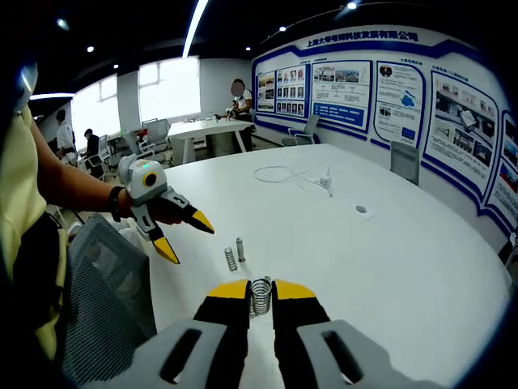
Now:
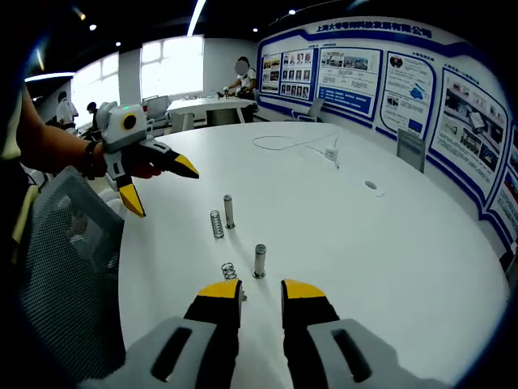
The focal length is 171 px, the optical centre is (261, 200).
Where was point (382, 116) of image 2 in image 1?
[376, 127]
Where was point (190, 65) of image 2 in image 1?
[187, 87]
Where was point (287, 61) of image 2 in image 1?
[281, 79]
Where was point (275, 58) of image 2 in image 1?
[269, 76]
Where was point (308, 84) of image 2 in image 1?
[303, 101]
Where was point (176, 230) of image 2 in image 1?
[198, 265]
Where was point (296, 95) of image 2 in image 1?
[292, 112]
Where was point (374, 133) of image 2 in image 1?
[369, 145]
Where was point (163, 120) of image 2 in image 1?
[163, 144]
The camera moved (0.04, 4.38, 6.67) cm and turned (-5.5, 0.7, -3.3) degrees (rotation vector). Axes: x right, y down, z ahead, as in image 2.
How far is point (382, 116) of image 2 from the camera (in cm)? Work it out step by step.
Match in image 1: (376, 127)
Lens distortion: too large to triangulate
Depth by eye: about 155.2 cm
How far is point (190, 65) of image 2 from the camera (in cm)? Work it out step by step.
Match in image 1: (187, 87)
Lens distortion: too large to triangulate
Depth by eye: about 295.8 cm
